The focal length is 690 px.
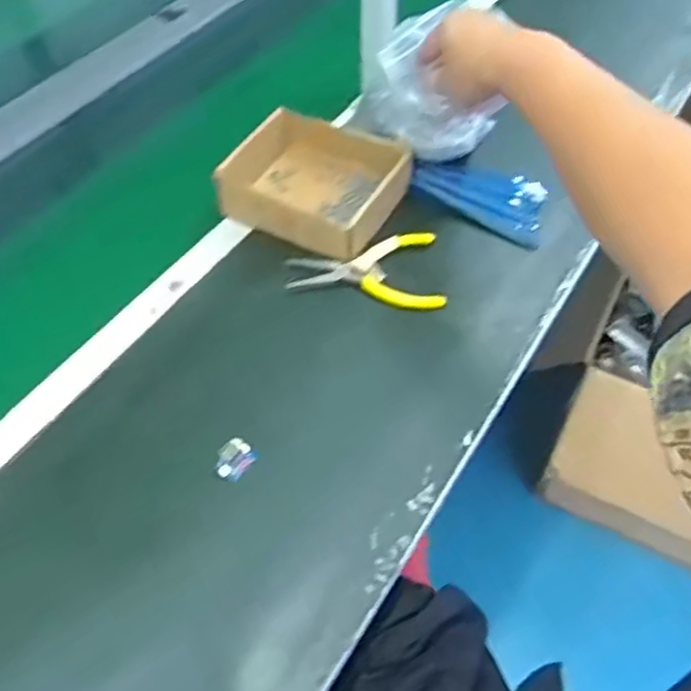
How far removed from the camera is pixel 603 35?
4.377 ft

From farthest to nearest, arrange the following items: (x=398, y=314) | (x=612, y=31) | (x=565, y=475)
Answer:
(x=612, y=31)
(x=565, y=475)
(x=398, y=314)

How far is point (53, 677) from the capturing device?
17.84 inches

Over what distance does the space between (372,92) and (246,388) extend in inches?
15.38

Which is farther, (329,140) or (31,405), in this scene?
(329,140)

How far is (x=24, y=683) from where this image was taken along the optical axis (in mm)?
451

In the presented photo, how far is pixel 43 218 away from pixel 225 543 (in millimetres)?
467

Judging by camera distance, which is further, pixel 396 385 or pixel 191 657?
pixel 396 385

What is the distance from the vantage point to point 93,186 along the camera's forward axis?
2.686 ft

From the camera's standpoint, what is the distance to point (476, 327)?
0.661 m

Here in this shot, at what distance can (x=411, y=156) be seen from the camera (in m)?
0.718

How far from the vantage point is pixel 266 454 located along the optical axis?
57.0cm

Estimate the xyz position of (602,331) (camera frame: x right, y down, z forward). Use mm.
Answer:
(389, -22, 1069)

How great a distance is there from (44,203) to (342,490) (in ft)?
1.641

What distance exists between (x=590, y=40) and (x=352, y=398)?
1108mm

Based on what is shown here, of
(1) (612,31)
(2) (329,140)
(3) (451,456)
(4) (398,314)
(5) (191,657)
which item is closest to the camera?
(5) (191,657)

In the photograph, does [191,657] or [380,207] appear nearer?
[191,657]

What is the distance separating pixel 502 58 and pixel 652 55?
2.838 feet

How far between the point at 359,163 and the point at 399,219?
0.080 m

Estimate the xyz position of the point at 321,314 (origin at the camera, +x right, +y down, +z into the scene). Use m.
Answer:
(-0.023, -0.030, 0.656)

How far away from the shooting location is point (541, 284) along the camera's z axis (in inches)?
27.07

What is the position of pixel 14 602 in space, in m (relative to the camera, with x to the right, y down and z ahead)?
(-0.221, 0.172, 0.470)

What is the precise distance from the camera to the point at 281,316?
644 mm
